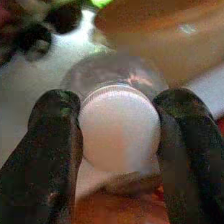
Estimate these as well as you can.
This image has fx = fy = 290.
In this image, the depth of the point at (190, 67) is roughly 0.22 m.
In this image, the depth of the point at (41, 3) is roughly 0.37 m.
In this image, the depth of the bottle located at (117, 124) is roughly 0.09 m.
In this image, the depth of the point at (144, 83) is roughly 0.11 m.
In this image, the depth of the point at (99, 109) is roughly 0.09 m.
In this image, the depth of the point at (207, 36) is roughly 0.21 m.
